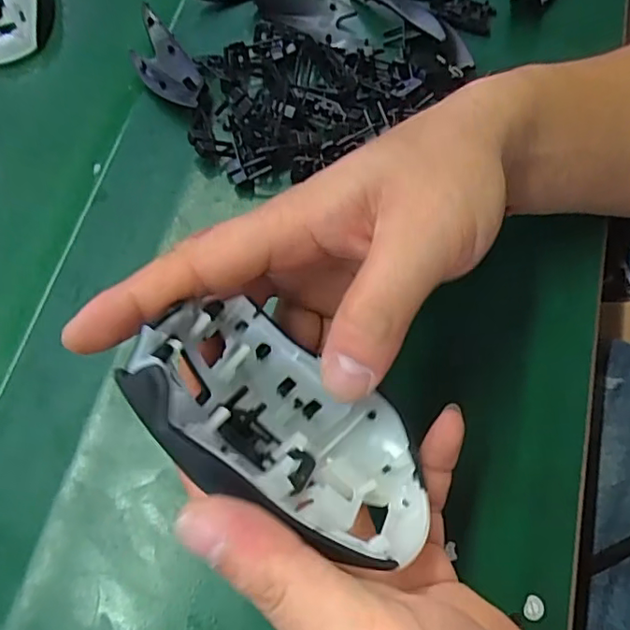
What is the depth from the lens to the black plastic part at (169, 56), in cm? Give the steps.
Edges: (142, 7), (203, 85)
Actual size across the view ≈ 6.3 cm
Size in pixels = √((203 - 142)² + (85 - 7)²) = 99 px
Focal length ≈ 580 px
Distance = focal length · actual size / size in pixels = 580 · 6.3 / 99 = 36.9 cm
